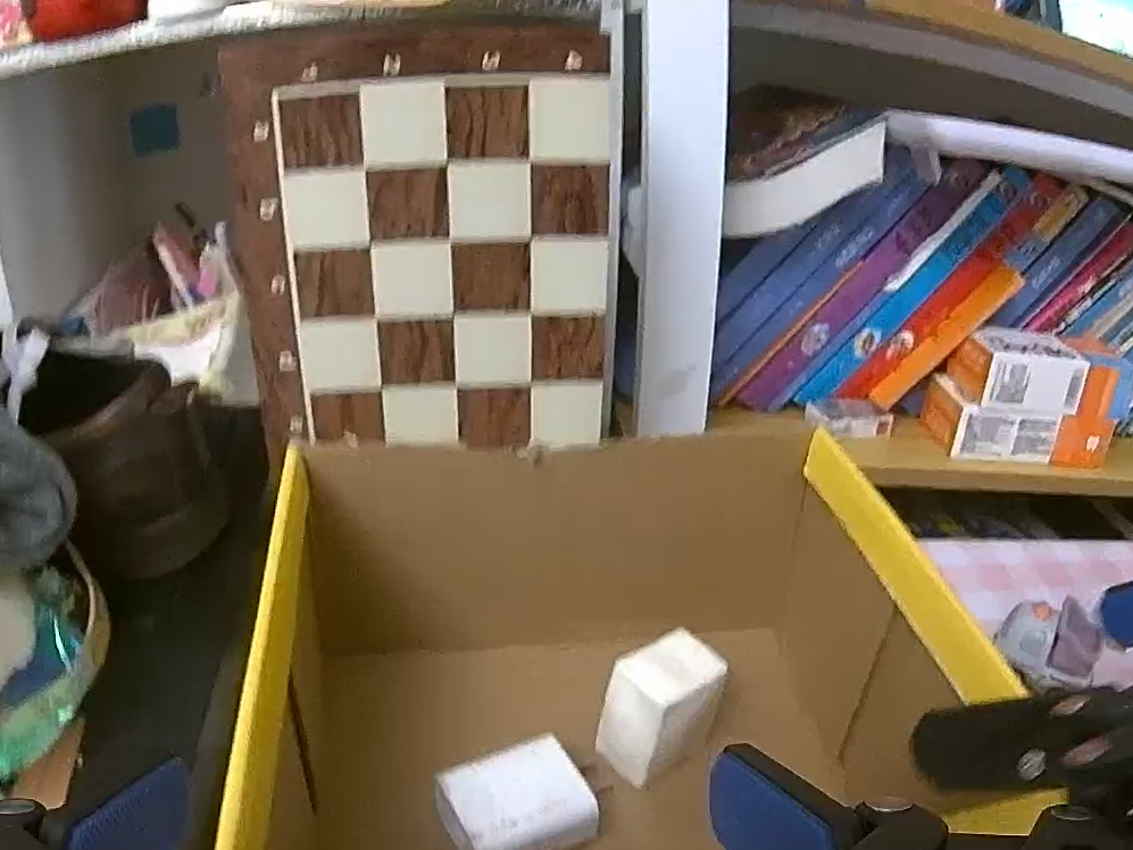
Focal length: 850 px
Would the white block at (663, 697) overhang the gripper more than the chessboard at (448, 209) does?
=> no
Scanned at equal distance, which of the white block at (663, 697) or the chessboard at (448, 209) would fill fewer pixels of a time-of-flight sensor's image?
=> the white block
